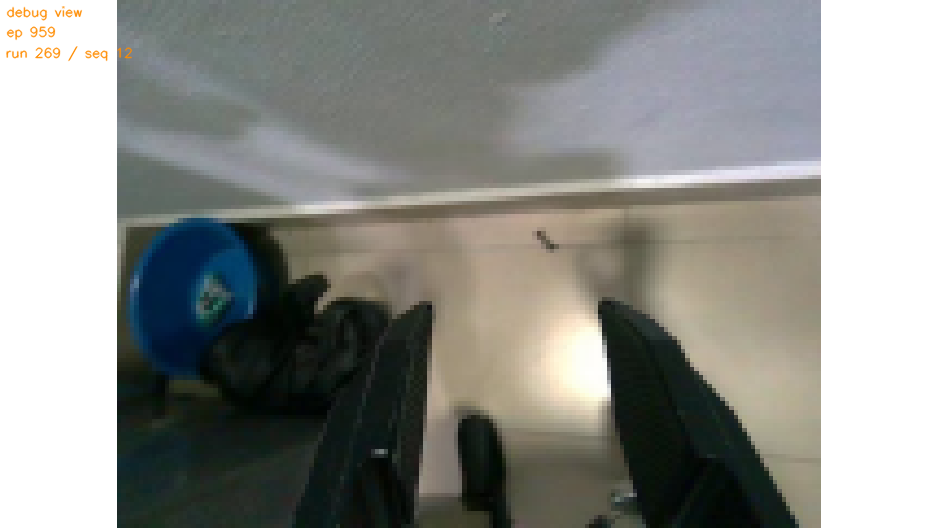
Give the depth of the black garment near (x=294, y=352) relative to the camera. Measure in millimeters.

746

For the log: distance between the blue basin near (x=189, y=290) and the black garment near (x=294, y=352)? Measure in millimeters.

315

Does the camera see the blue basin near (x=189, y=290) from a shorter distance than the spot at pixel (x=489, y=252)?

no

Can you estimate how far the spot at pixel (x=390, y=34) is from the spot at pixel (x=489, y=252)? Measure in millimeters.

481

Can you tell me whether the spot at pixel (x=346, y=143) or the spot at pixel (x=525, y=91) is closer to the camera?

spot at pixel (x=525, y=91)

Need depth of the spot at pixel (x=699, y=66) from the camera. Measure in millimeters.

311

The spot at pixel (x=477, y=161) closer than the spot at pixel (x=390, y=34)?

no

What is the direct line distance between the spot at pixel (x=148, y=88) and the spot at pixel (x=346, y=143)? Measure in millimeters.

168

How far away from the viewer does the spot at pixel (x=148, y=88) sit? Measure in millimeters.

341

